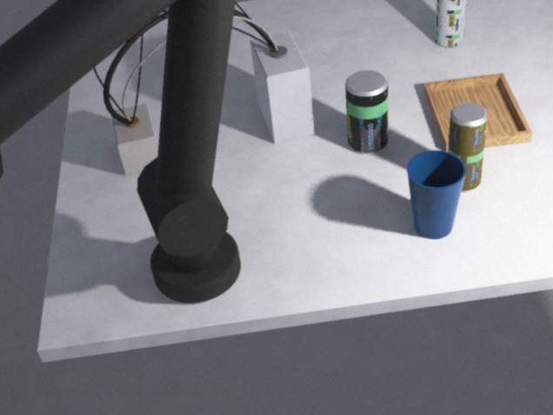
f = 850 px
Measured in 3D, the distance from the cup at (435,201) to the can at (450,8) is 0.50 m.
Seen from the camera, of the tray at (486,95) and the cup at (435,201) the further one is the tray.
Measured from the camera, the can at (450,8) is 1.50 m away.
